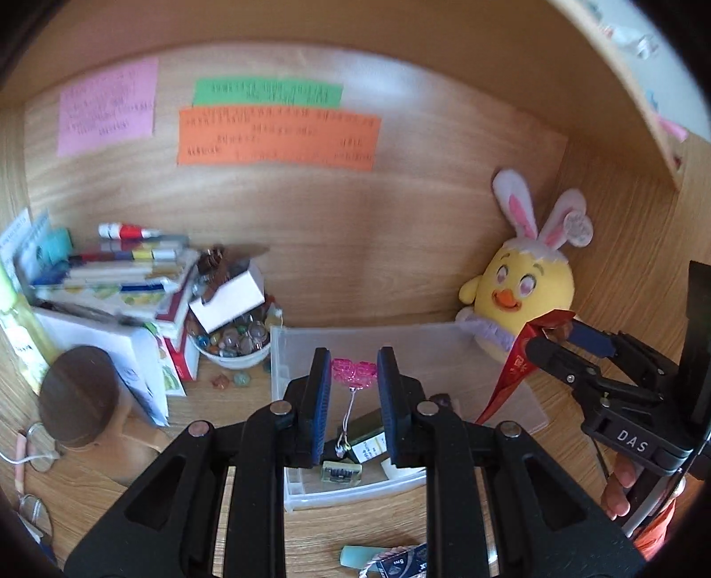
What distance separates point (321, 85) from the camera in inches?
8.26

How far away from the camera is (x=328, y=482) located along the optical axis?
0.206 metres

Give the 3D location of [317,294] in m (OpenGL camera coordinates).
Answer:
(-0.050, -0.009, -0.360)

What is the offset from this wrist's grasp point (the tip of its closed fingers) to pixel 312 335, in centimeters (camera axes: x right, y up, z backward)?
(-4.2, -1.3, -13.4)

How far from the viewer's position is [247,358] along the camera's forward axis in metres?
0.252

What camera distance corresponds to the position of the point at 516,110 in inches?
10.25

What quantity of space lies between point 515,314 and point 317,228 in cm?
27.2

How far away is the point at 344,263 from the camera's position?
0.346 meters

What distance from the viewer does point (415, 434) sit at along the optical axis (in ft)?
0.230

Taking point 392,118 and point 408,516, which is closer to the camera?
point 408,516

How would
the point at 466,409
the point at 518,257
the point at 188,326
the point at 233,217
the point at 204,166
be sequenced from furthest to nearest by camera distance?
the point at 518,257
the point at 466,409
the point at 233,217
the point at 188,326
the point at 204,166

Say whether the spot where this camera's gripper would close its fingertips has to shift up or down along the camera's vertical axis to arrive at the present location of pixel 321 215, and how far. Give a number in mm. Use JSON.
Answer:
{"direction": "up", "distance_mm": 116}

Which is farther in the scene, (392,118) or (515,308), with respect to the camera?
(515,308)

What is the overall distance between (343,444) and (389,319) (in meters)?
0.242

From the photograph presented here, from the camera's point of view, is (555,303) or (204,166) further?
(555,303)

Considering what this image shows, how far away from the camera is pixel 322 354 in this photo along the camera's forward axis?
0.108 metres

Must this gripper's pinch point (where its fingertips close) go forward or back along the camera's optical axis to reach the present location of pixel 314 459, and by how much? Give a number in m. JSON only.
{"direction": "back", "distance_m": 0.067}

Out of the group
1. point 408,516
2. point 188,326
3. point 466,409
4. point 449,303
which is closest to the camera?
point 408,516

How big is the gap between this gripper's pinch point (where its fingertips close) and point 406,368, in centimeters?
22.7

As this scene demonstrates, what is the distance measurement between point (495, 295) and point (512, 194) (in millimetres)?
143

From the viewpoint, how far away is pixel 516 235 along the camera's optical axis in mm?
393

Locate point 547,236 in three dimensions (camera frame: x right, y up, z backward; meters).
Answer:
(0.277, 0.073, -0.317)

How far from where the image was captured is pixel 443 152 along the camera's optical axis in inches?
11.27

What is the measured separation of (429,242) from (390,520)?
337mm

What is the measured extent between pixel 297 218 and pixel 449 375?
27.6 cm

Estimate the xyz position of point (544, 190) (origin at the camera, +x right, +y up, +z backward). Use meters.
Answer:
(0.312, 0.158, -0.349)

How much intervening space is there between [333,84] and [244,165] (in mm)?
122
